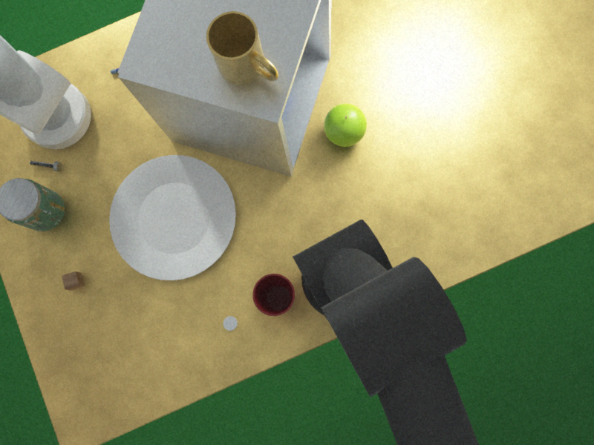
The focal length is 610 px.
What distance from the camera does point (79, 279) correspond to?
3.664 ft

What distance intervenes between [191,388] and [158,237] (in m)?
0.280

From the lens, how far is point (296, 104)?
1157 mm

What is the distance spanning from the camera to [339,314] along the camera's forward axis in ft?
2.103

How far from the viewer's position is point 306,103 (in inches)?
45.51

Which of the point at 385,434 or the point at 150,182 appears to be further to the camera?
the point at 385,434

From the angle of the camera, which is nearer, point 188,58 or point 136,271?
point 188,58

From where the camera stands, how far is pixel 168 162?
114.8cm

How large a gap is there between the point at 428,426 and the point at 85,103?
0.876 metres

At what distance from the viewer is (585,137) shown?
112.9cm

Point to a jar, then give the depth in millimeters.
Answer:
(30, 205), 1050 millimeters

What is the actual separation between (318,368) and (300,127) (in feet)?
3.108

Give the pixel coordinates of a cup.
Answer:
(273, 294)

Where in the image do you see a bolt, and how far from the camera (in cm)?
(54, 166), 115.5 cm

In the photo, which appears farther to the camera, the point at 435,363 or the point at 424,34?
the point at 424,34

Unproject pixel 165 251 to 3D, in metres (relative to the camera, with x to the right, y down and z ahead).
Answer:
(-0.242, 0.054, 1.129)

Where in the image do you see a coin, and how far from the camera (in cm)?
(230, 323), 110.2 cm

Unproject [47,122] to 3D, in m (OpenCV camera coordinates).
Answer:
(-0.455, -0.183, 1.117)

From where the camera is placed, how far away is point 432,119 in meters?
1.151

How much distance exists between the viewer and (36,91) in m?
1.019

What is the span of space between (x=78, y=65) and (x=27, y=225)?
1.127 ft
